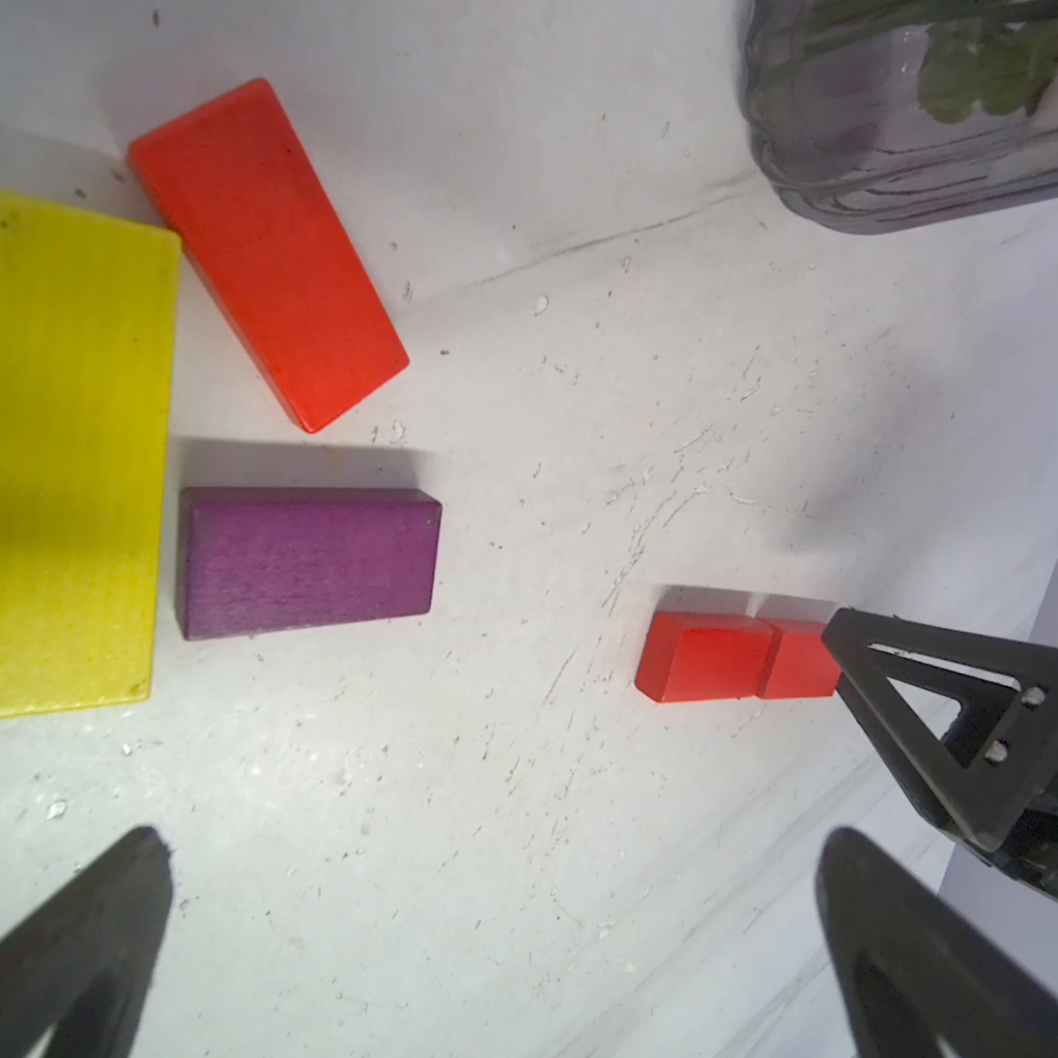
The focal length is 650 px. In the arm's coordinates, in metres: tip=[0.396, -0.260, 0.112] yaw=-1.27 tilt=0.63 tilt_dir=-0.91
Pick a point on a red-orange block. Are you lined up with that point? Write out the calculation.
Red-orange block: at (222, 168)
Spot straight below the gripper: (306, 628)
Error right in the picture ≈ -0.012 m
Error up in the picture ≈ 0.098 m
Picture right, in the arm's axes = (cos(yaw), sin(yaw)) = (cos(-1.27), sin(-1.27)) = (0.296, -0.955)
Picture up, in the arm's axes = (-sin(yaw), cos(yaw)) = (0.955, 0.296)
Move = error right × picture right + error up × picture up = -0.012 × (0.296, -0.955) + 0.098 × (0.955, 0.296) = (0.090, 0.040) m
Goal = tip + move = (0.396, -0.260) + (0.090, 0.040) = (0.486, -0.220) m
Length of the move = √(0.090² + 0.040²) = 0.098 m
Lined up (within 0.02 m)? 0.098 ≥ 0.02, so no
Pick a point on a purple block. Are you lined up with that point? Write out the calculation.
Purple block: at (294, 558)
Spot straight below the gripper: (306, 628)
Error right in the picture ≈ -0.006 m
Error up in the picture ≈ 0.023 m
Picture right, in the arm's axes = (cos(yaw), sin(yaw)) = (cos(-1.27), sin(-1.27)) = (0.296, -0.955)
Picture up, in the arm's axes = (-sin(yaw), cos(yaw)) = (0.955, 0.296)
Move = error right × picture right + error up × picture up = -0.006 × (0.296, -0.955) + 0.023 × (0.955, 0.296) = (0.020, 0.013) m
Goal = tip + move = (0.396, -0.260) + (0.020, 0.013) = (0.416, -0.247) m
Length of the move = √(0.020² + 0.013²) = 0.024 m
Lined up (within 0.02 m)? 0.024 ≥ 0.02, so no
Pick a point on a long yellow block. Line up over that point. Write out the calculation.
Long yellow block: at (81, 272)
Spot straight below the gripper: (306, 628)
Error right in the picture ≈ -0.038 m
Error up in the picture ≈ 0.080 m
Picture right, in the arm's axes = (cos(yaw), sin(yaw)) = (cos(-1.27), sin(-1.27)) = (0.296, -0.955)
Picture up, in the arm's axes = (-sin(yaw), cos(yaw)) = (0.955, 0.296)
Move = error right × picture right + error up × picture up = -0.038 × (0.296, -0.955) + 0.080 × (0.955, 0.296) = (0.065, 0.060) m
Goal = tip + move = (0.396, -0.260) + (0.065, 0.060) = (0.461, -0.200) m
Length of the move = √(0.065² + 0.060²) = 0.088 m
Lined up before the move (within 0.02 m)? 0.088 ≥ 0.02, so no
